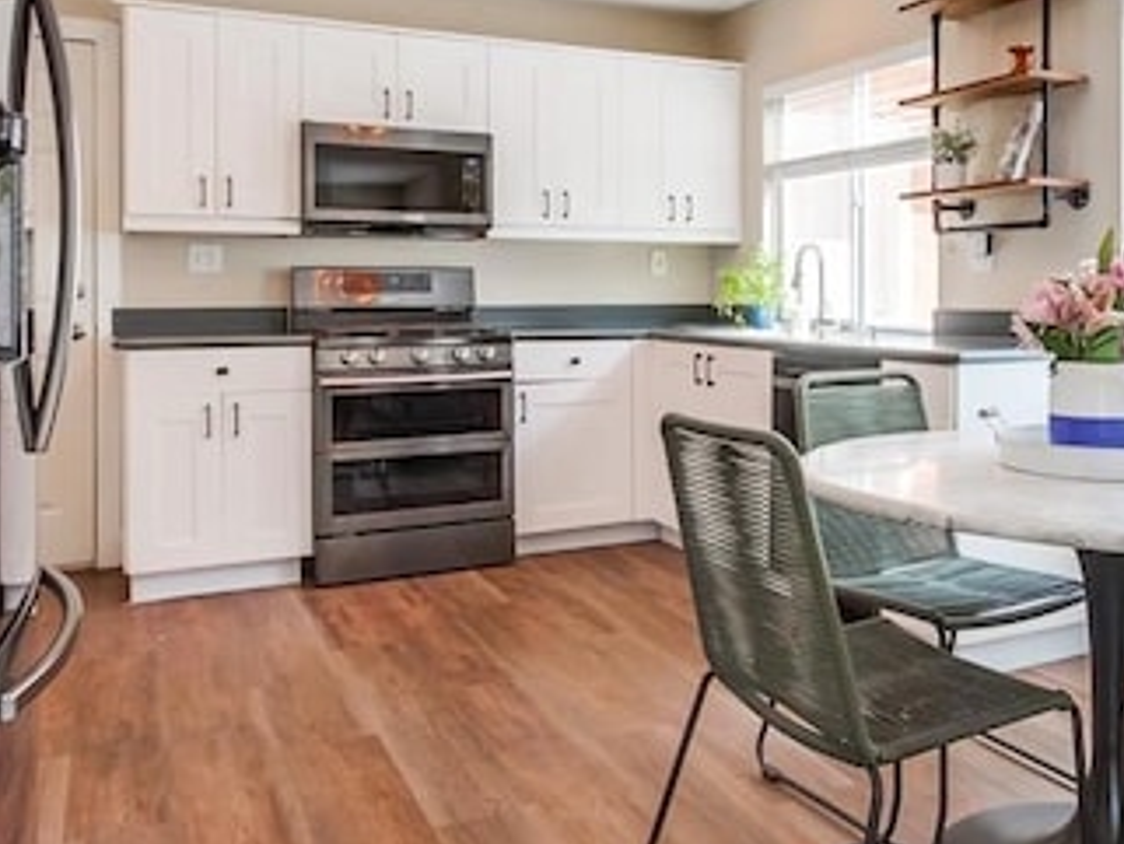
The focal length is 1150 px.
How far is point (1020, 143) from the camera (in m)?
3.77
